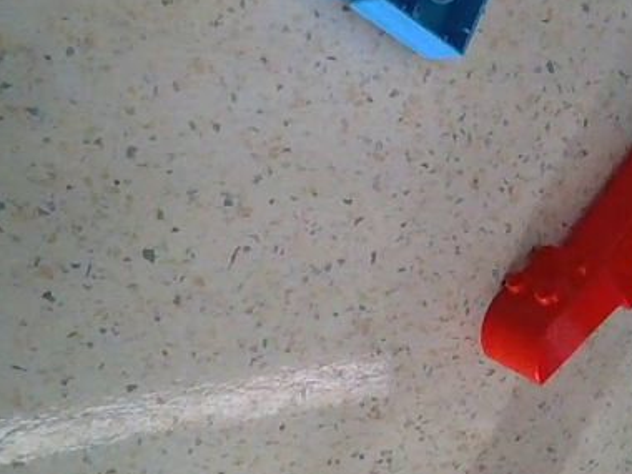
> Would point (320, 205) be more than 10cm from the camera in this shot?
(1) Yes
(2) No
1
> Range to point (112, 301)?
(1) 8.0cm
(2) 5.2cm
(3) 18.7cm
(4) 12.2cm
3
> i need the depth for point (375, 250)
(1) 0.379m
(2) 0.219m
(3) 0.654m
2
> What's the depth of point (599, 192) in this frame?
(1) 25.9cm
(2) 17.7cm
1
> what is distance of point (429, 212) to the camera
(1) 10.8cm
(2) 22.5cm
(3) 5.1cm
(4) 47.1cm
2
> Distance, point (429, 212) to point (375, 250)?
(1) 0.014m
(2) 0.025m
2
